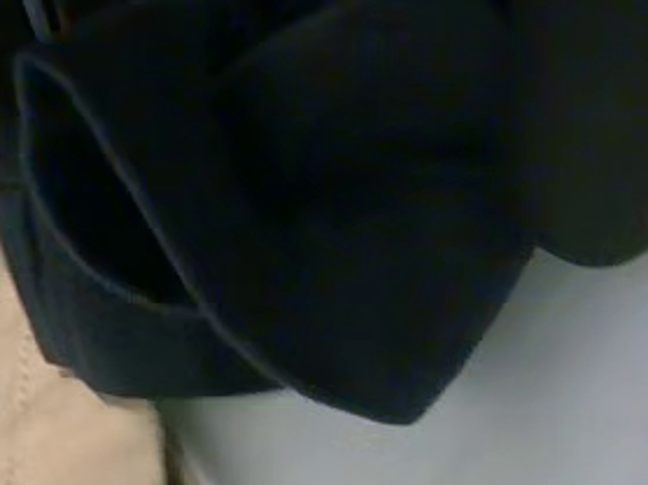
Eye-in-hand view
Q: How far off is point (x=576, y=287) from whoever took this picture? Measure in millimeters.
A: 128mm
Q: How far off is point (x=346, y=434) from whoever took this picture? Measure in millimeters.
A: 133mm
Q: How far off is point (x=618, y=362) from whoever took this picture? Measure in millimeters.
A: 122mm
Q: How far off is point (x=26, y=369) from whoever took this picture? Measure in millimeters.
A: 174mm
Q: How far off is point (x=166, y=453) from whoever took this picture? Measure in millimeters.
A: 141mm
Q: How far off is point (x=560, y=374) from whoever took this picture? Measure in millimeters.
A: 124mm
